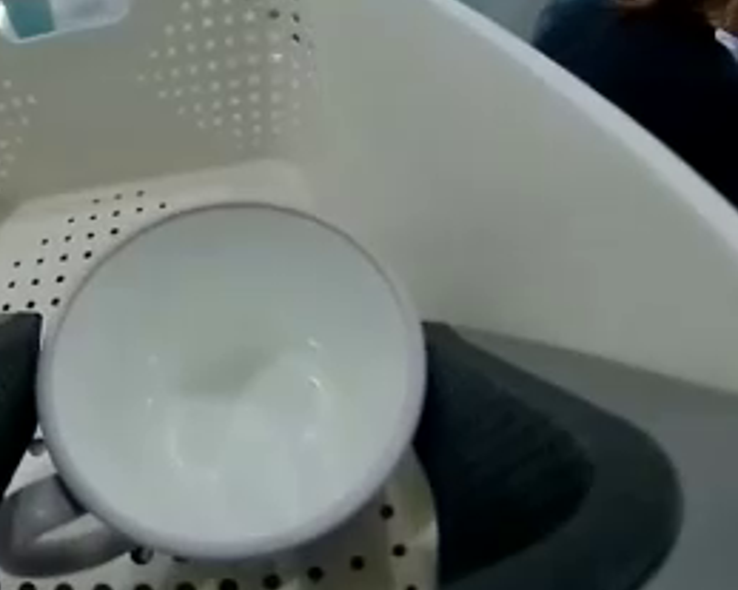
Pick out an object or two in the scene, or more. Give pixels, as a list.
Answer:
- cup (226, 380)

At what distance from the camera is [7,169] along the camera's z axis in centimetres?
18.1

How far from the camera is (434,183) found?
0.12 m

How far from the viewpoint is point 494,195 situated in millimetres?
97

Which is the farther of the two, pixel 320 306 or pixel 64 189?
pixel 64 189

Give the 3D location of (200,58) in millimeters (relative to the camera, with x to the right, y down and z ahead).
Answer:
(-79, -112, 176)

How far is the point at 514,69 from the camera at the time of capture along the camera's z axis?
0.253 ft

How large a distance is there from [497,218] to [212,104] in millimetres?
168

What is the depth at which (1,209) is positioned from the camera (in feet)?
0.65

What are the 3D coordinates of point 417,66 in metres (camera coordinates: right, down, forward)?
(0.016, -0.057, 0.105)

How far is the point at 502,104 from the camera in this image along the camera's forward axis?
0.08m

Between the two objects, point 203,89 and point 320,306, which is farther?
point 203,89

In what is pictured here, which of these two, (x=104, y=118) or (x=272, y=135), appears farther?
(x=272, y=135)

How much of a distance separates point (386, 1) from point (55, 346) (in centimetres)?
11.9

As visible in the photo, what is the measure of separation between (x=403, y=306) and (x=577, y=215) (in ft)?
0.11

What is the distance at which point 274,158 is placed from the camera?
236 mm

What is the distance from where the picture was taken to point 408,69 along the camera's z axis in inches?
4.32
